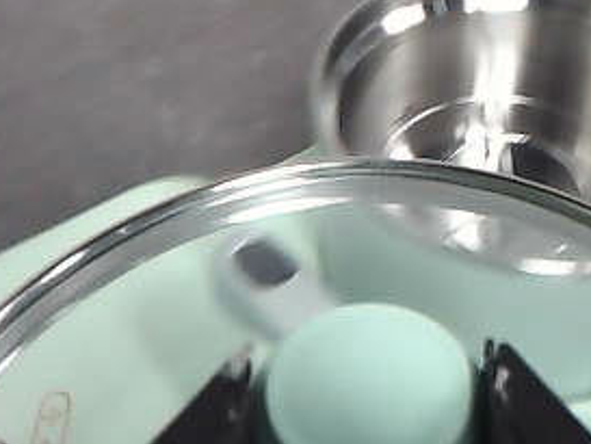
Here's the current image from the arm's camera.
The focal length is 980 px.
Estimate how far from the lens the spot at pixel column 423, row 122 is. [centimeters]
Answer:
40.4
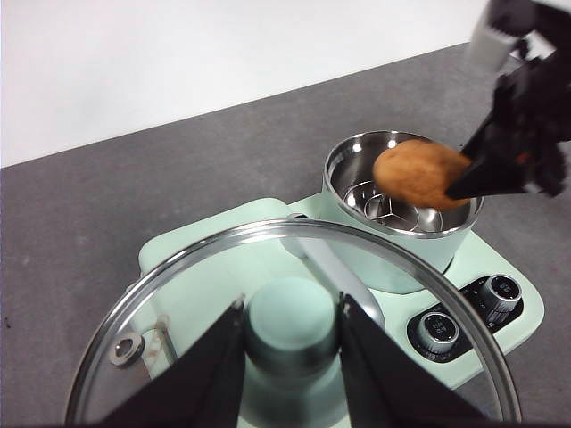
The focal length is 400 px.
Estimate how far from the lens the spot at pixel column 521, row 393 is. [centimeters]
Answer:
40.2
